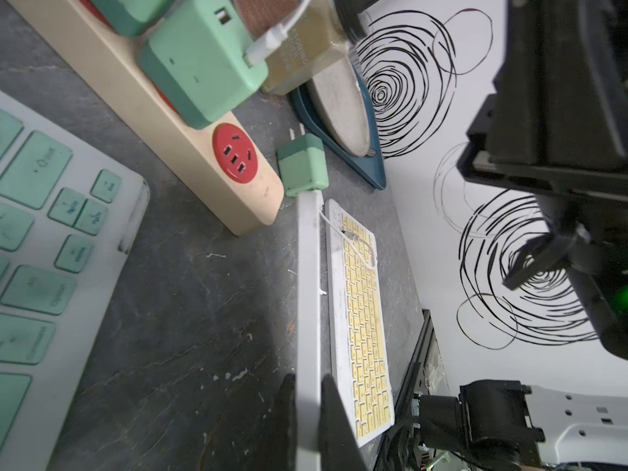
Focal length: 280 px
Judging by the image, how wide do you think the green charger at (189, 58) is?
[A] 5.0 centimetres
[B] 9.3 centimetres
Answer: A
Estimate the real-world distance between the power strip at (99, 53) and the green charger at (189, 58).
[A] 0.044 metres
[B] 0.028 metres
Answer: A
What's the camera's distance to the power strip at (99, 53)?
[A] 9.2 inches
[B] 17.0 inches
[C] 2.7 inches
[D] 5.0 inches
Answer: D
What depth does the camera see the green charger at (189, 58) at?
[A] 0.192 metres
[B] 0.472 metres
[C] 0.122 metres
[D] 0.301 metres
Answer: C
